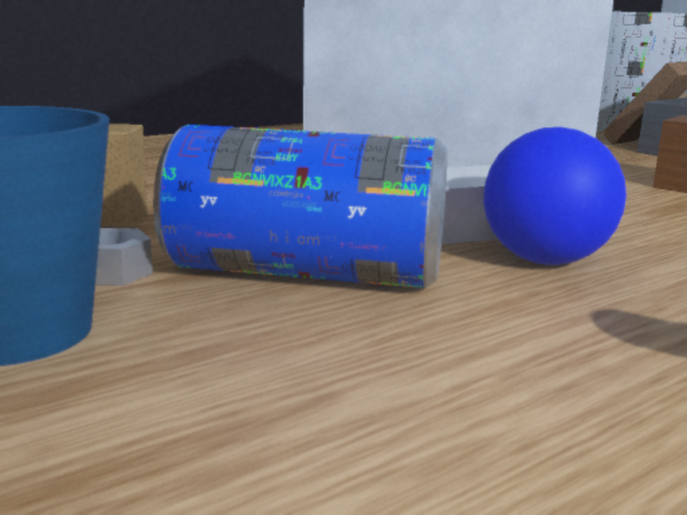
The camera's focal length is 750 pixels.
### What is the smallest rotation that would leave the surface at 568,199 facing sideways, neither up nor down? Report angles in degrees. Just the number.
13

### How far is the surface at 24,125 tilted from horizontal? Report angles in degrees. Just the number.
81

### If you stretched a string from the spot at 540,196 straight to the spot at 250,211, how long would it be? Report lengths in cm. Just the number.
13

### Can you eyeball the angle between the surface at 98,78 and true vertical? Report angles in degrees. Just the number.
0

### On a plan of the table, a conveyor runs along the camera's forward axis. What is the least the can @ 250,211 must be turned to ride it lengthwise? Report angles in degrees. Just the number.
80

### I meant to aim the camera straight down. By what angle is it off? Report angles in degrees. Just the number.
72

